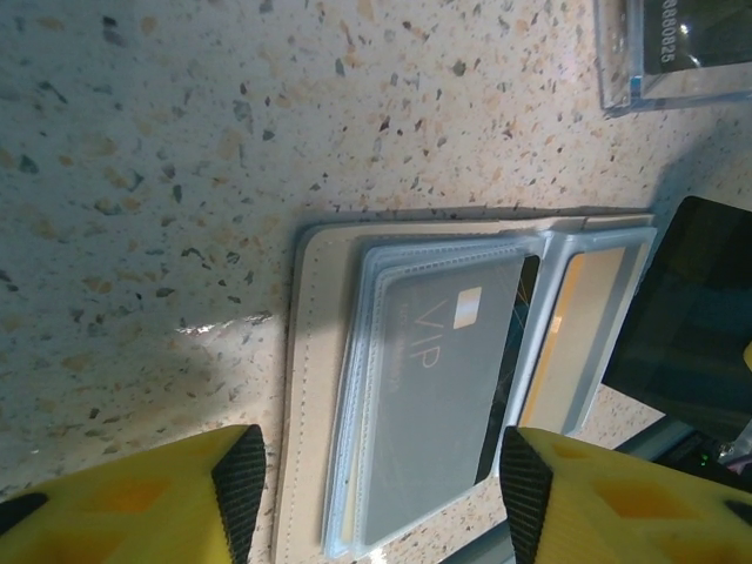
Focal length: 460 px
(1) Break down the path from the hand to the grey VIP card at (444, 320) into its three gripper-frame parts. (in inches)
Solution: It needs 0.6 in to the right, 0.4 in up and 1.3 in forward.
(2) how much do i slide the jaws over and up or down so they're lined up on the dark VIP card at (690, 34)
(in inches)
Solution: 3.1 in to the right and 3.0 in up.
(3) Along the direction of approach, how far does the dark VIP card at (690, 34) lie ahead of the tips in inches?
Solution: Estimated 2.7 in.
